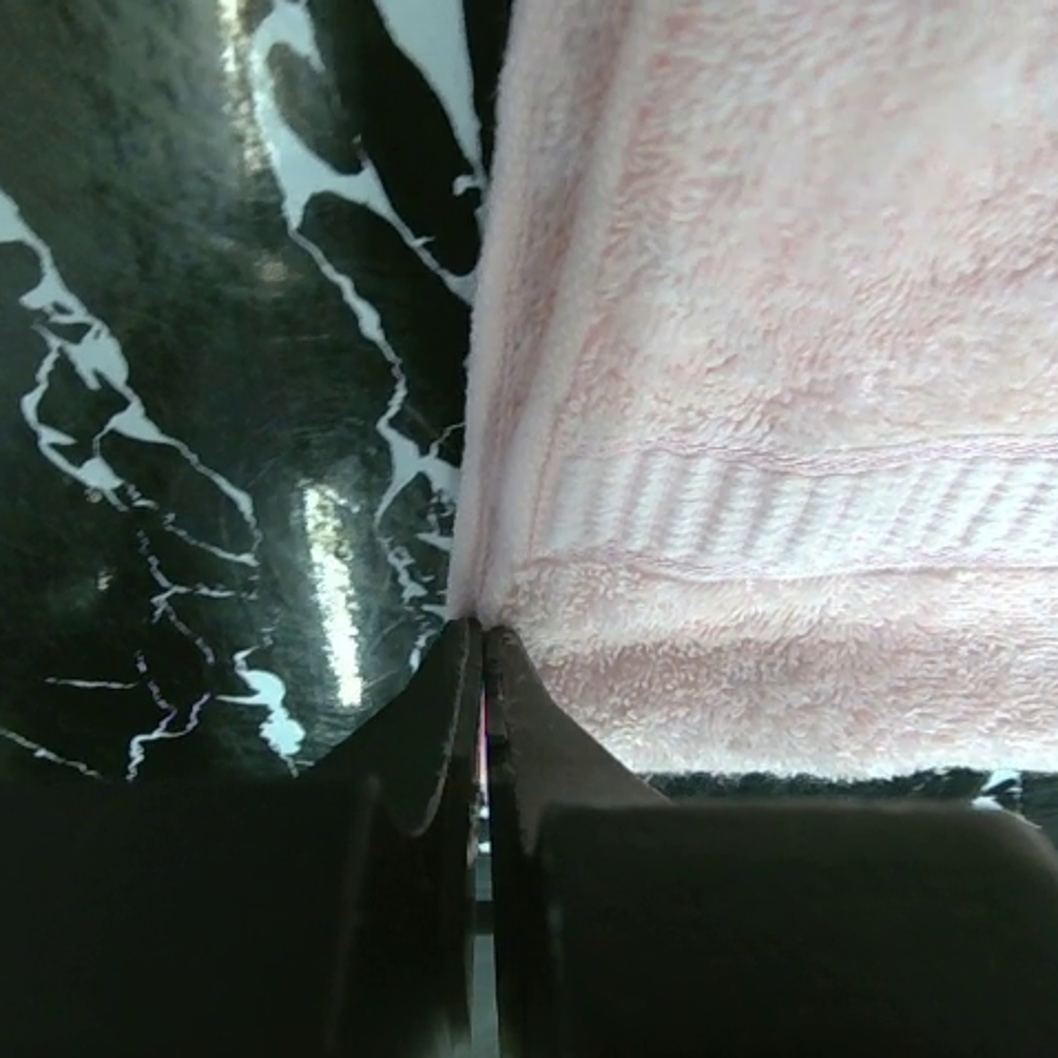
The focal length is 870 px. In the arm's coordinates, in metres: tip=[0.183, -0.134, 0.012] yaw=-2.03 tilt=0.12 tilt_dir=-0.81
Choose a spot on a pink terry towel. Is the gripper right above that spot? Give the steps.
Pink terry towel: pixel (831, 499)
Spot straight below the gripper: (485, 636)
Error right in the picture ≈ 0.049 m
Error up in the picture ≈ 0.036 m
Picture right, in the arm's axes = (cos(yaw), sin(yaw)) = (cos(-2.03), sin(-2.03)) = (-0.443, -0.896)
Picture up, in the arm's axes = (-sin(yaw), cos(yaw)) = (0.896, -0.443)
Move = error right × picture right + error up × picture up = 0.049 × (-0.443, -0.896) + 0.036 × (0.896, -0.443) = (0.011, -0.060) m
Goal = tip + move = (0.183, -0.134) + (0.011, -0.060) = (0.194, -0.194) m
Length of the move = √(0.011² + (-0.060)²) = 0.061 m
Lined up (within 0.02 m)? 0.061 ≥ 0.02, so no
